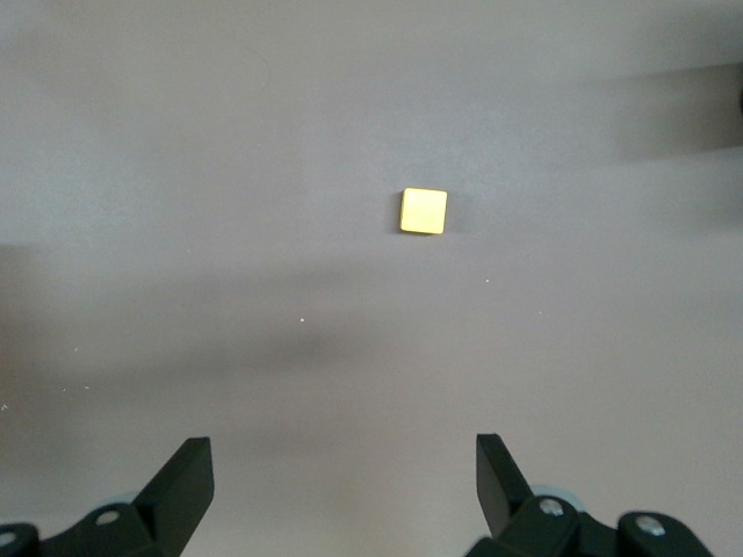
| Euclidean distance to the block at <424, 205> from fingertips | 0.395 meters. |
